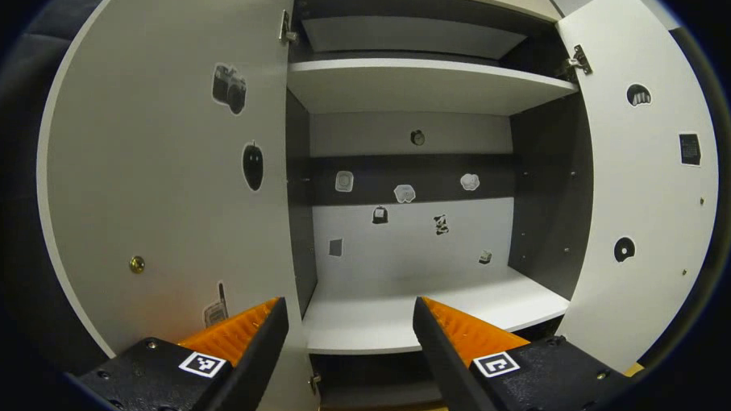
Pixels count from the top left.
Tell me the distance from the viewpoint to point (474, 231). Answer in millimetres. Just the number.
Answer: 586
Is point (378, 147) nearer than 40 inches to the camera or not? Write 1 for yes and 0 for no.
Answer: 1
